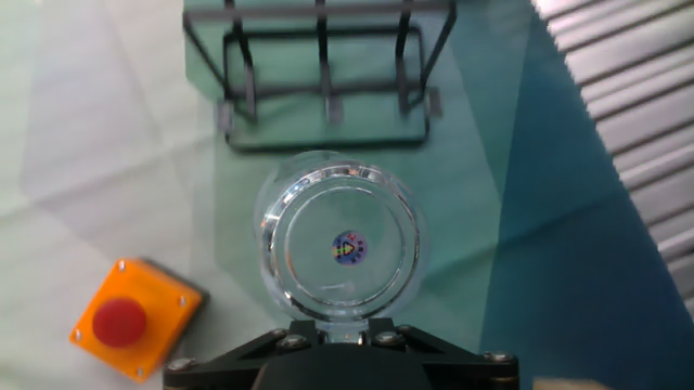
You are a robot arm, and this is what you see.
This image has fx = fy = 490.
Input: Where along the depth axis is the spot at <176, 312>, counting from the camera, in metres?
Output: 0.403 m.
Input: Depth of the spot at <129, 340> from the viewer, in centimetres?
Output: Its depth is about 37.9 cm.
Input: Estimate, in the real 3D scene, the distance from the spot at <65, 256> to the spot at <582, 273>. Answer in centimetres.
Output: It comes to 49.6 cm.
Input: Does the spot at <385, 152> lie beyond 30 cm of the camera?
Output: Yes
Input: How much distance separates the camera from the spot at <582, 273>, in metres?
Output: Maybe 0.480 m.
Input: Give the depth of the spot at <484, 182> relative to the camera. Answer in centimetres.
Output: Looks like 48.9 cm.
